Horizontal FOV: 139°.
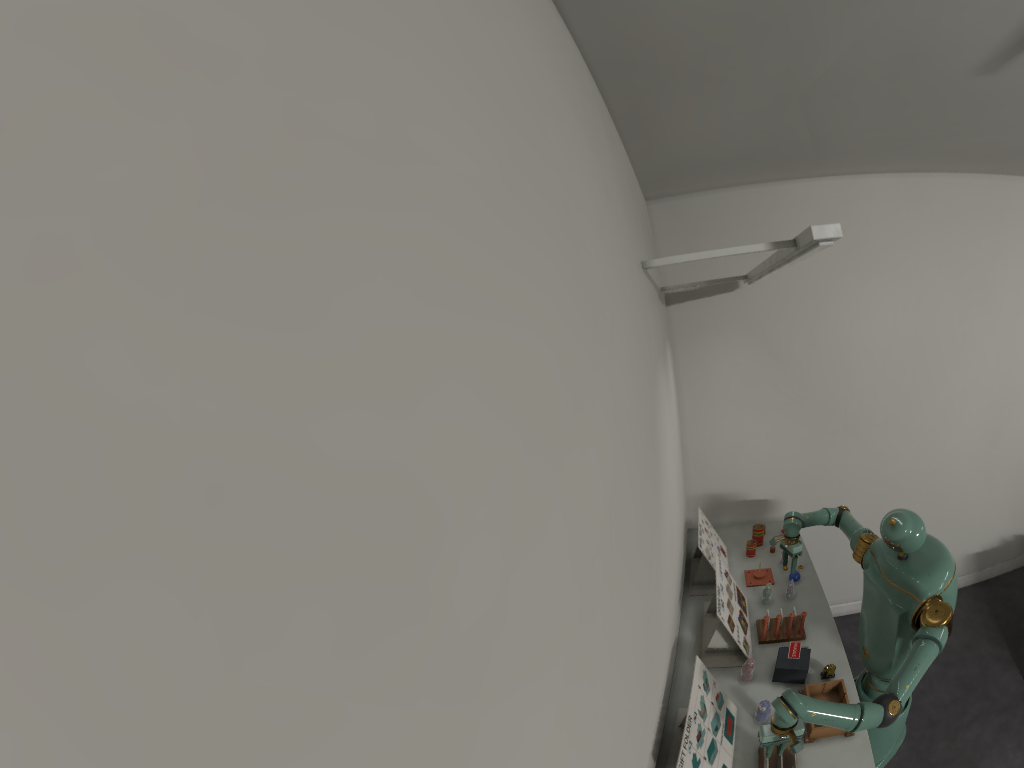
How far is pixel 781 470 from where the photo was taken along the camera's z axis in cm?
201.2

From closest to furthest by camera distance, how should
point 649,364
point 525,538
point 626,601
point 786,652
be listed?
point 525,538 < point 626,601 < point 649,364 < point 786,652

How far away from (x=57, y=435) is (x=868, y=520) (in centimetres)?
293.3

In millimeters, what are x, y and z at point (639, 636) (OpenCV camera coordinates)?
(184, 364, 517)

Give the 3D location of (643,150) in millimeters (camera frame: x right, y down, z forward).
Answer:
(514, -912, 1426)

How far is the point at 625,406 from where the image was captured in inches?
20.36

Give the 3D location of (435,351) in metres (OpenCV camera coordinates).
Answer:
(-0.028, -0.012, 0.153)

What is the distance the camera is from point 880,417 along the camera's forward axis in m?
1.728

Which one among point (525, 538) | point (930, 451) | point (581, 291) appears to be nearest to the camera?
point (525, 538)

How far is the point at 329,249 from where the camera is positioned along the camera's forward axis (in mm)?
108

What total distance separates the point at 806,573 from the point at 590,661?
6.164 ft

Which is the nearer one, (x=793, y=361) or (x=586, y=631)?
(x=586, y=631)

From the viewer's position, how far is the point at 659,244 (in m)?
2.122

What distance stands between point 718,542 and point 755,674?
868 millimetres

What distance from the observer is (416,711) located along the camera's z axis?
110mm

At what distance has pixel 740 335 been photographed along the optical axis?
6.632ft

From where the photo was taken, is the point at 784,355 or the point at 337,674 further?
the point at 784,355

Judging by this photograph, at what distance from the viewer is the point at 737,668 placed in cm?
110.6

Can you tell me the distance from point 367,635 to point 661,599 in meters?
0.881

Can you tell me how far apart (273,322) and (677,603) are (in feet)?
5.330

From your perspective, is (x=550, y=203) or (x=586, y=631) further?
(x=550, y=203)

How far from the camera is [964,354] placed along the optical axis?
142.8cm

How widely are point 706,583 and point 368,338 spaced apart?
204.1 centimetres
